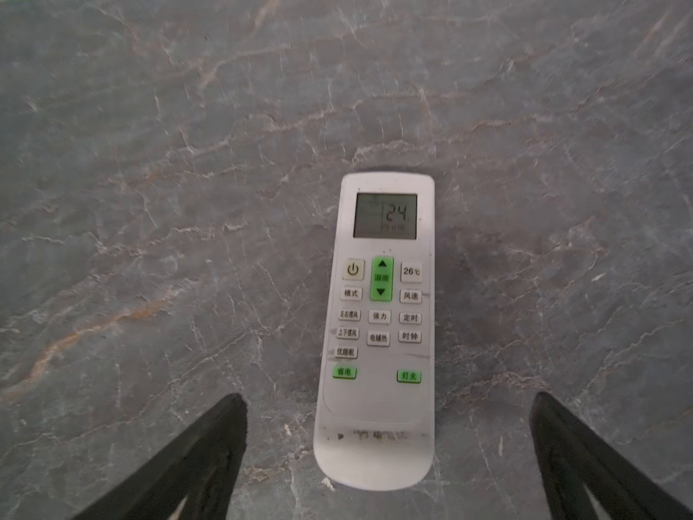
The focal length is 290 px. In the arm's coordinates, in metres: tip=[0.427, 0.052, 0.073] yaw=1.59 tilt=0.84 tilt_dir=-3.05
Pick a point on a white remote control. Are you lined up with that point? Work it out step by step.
White remote control: at (376, 399)
Where the gripper would land if it went straight down: (392, 400)
Offset right in the image ≈ -0.007 m
Offset up in the image ≈ 0.000 m
Image right, in the arm's axes = (cos(yaw), sin(yaw)) = (cos(1.59), sin(1.59)) = (-0.019, 1.000)
Image up, in the arm's axes = (-sin(yaw), cos(yaw)) = (-1.000, -0.019)
Move = offset right × image right + offset up × image up = -0.007 × (-0.019, 1.000) + 0.000 × (-1.000, -0.019) = (0.000, -0.007) m
Goal = tip + move = (0.427, 0.052) + (0.000, -0.007) = (0.427, 0.045) m
Distance to move = √(0.000² + (-0.007)²) = 0.007 m
Lined up (within 0.02 m)? 0.007 < 0.02, so yes
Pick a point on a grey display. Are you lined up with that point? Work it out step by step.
Grey display: at (384, 212)
Where the gripper would land if it went straight down: (392, 400)
Offset right in the image ≈ -0.003 m
Offset up in the image ≈ 0.091 m
Image right, in the arm's axes = (cos(yaw), sin(yaw)) = (cos(1.59), sin(1.59)) = (-0.019, 1.000)
Image up, in the arm's axes = (-sin(yaw), cos(yaw)) = (-1.000, -0.019)
Move = offset right × image right + offset up × image up = -0.003 × (-0.019, 1.000) + 0.091 × (-1.000, -0.019) = (-0.091, -0.005) m
Goal = tip + move = (0.427, 0.052) + (-0.091, -0.005) = (0.336, 0.047) m
Distance to move = √((-0.091)² + (-0.005)²) = 0.091 m
Lined up (within 0.02 m)? 0.091 ≥ 0.02, so no
